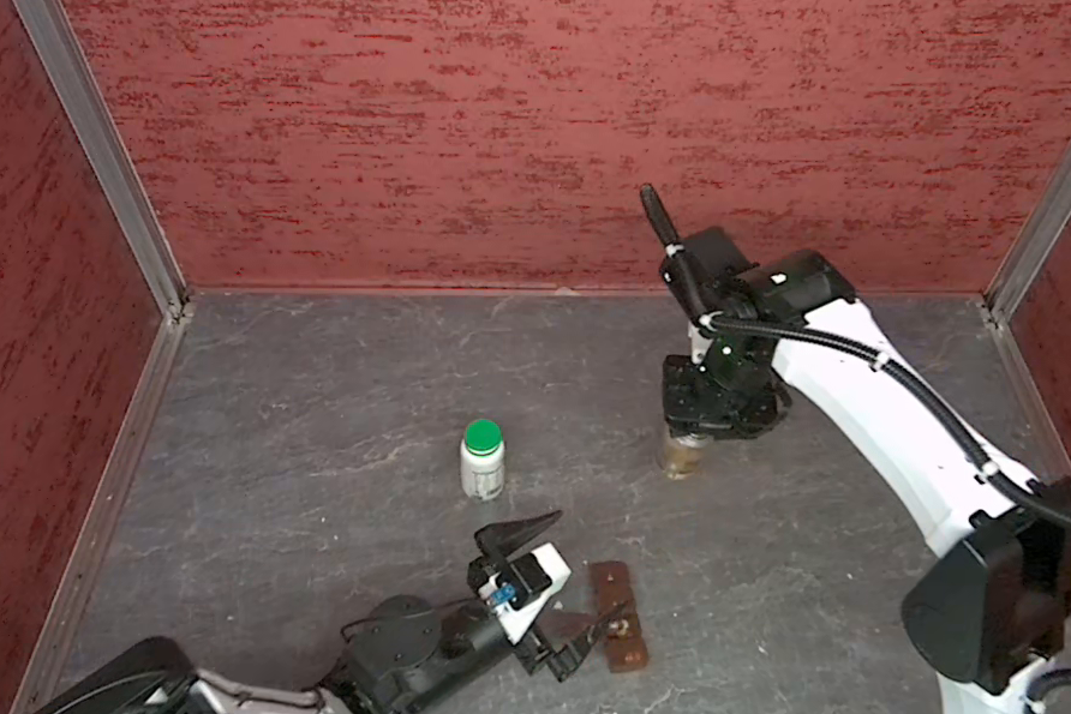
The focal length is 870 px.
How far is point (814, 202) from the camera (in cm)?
114.0
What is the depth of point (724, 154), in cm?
107.9
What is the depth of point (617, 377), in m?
1.155
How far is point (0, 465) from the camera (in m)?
0.900
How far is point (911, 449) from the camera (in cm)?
55.0
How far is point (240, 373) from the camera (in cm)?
115.8
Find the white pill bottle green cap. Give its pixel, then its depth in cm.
(483, 447), 95.7 cm
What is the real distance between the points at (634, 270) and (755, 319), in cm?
62.7
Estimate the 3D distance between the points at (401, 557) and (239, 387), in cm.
34.0
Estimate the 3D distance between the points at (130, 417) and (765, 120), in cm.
90.7
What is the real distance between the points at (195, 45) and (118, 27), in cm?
8.2
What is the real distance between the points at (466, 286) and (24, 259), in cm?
55.9
